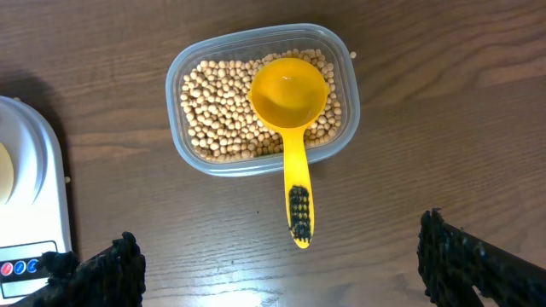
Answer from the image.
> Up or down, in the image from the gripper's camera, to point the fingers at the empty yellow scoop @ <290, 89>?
up
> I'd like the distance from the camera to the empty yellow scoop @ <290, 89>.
248 millimeters
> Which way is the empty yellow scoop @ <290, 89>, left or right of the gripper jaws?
right
